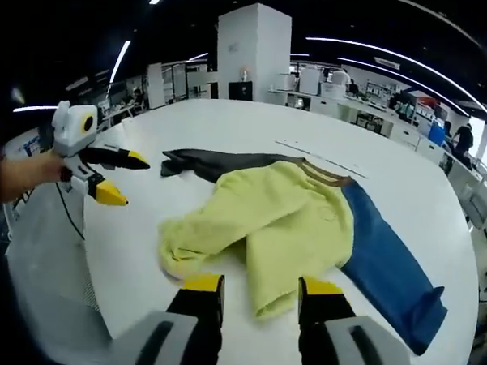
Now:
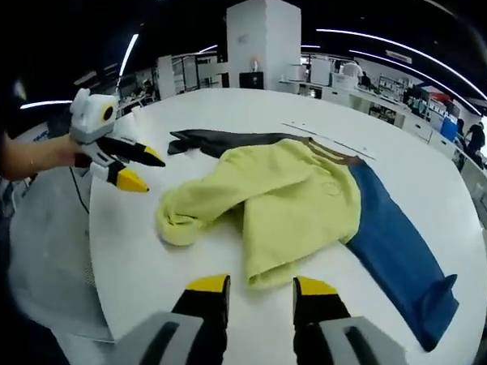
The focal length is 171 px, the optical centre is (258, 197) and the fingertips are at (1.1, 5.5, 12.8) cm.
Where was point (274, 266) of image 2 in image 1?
[277, 297]
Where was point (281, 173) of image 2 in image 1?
[279, 203]
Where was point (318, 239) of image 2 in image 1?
[316, 267]
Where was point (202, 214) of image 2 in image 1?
[205, 249]
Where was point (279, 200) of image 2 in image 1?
[278, 230]
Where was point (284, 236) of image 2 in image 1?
[285, 267]
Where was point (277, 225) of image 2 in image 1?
[279, 257]
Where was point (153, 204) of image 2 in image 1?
[152, 235]
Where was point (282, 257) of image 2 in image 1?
[283, 288]
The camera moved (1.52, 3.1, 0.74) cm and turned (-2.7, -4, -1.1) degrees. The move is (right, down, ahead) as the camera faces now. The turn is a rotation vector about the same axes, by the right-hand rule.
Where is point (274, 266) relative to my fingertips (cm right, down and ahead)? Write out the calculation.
Same point in image 1: (277, 297)
Lens distortion: too large to triangulate
Depth by eye ~ 14.8 cm
Right of the camera ~ 1.4 cm
Down from the camera ~ 6.3 cm
Offset = (right, down, depth) - fingertips = (1.4, 6.3, 14.8) - (1.1, 5.5, 12.8) = (0.3, 0.8, 2.0) cm
Between the fingers? no
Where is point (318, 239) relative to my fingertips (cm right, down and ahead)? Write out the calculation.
Same point in image 1: (316, 267)
Lens distortion: too large to triangulate
Depth by eye ~ 18.7 cm
Right of the camera ~ 7.1 cm
Down from the camera ~ 4.9 cm
Offset = (right, down, depth) - fingertips = (7.1, 4.9, 18.7) - (1.1, 5.5, 12.8) = (6.0, -0.6, 5.9) cm
Between the fingers? no
